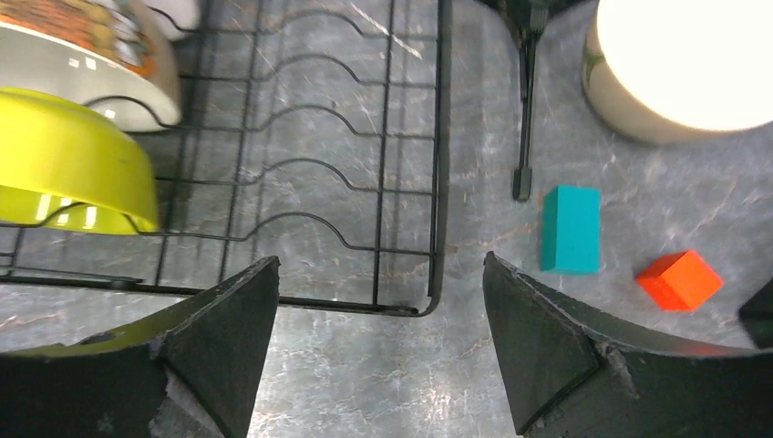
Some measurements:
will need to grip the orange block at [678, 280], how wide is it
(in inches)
1.4 inches.

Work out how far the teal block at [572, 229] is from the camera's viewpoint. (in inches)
8.9 inches.

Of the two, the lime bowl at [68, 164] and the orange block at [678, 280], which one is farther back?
The orange block.

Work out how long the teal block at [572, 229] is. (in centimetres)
5.2 centimetres.

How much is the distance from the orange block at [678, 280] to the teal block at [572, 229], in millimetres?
63 millimetres.

